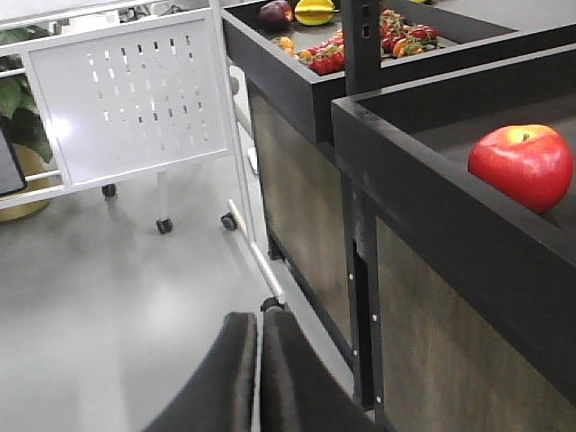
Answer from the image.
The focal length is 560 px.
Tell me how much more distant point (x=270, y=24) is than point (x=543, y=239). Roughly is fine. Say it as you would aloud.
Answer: Three feet.
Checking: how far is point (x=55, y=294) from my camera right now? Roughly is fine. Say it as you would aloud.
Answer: Six feet.
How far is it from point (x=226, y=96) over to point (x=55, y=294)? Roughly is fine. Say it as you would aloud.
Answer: Three feet.
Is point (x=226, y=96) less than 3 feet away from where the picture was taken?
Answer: No.
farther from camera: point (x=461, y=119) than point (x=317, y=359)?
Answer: Yes.
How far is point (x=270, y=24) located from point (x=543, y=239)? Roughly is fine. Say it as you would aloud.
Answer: Four feet.
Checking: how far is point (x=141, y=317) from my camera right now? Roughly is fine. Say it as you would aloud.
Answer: Five feet.
